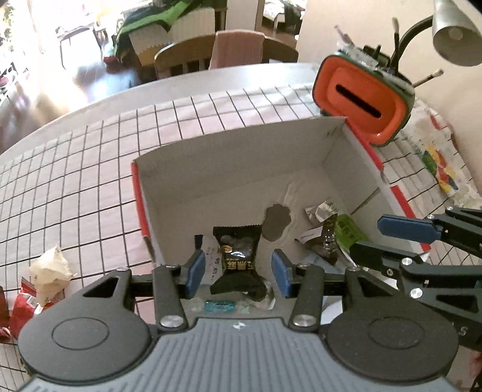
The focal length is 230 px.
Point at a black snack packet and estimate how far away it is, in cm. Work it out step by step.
Location: (238, 242)
Endpoints: (235, 226), (238, 291)
Size in pixels = sqrt((238 - 235)**2 + (291 - 226)**2) = 65 px
True size ~ 7.3 cm
Depth = focal length * true size / size in pixels = 230 * 7.3 / 65 = 25.8 cm
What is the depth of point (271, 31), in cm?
253.3
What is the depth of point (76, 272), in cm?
25.0
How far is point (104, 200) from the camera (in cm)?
30.8
